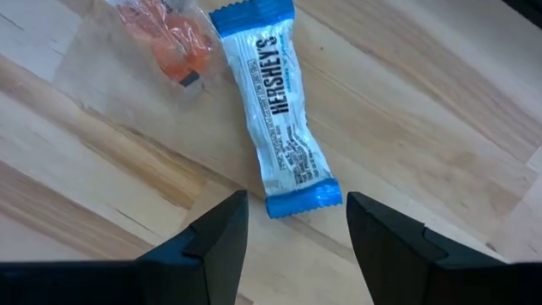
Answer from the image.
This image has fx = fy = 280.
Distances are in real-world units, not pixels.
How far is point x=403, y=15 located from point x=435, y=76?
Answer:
Roughly 3.2 cm.
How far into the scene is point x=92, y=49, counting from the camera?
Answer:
Roughly 12.3 cm.
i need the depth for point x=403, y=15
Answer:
Roughly 12.3 cm.
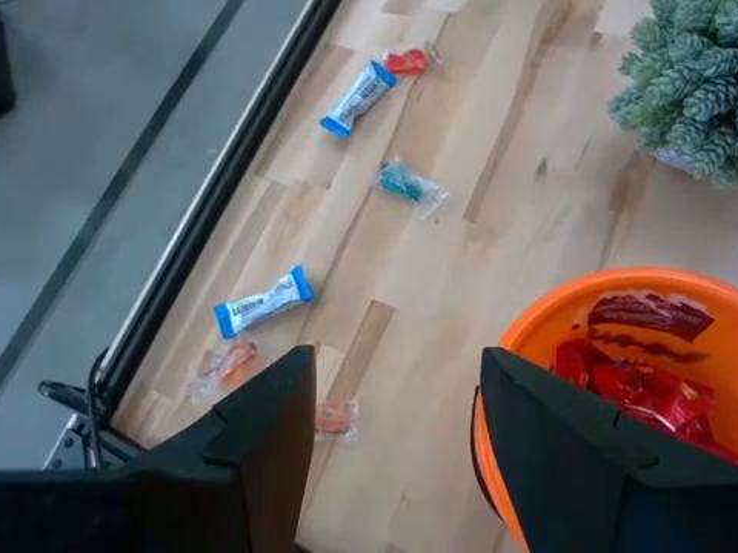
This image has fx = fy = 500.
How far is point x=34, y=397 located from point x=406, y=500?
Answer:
Roughly 153.1 cm.
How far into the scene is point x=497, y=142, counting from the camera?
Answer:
Roughly 45.8 cm.
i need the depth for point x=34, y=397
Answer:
Roughly 147.3 cm.
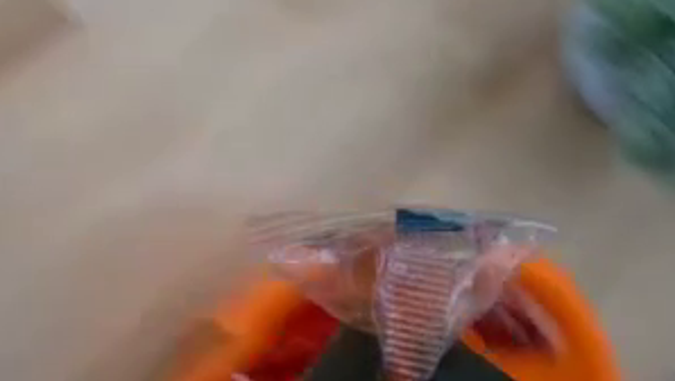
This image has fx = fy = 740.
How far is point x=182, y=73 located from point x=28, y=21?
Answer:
Roughly 6.4 cm.
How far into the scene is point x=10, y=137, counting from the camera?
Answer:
Roughly 29.1 cm.
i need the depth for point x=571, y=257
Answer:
Roughly 40.5 cm.
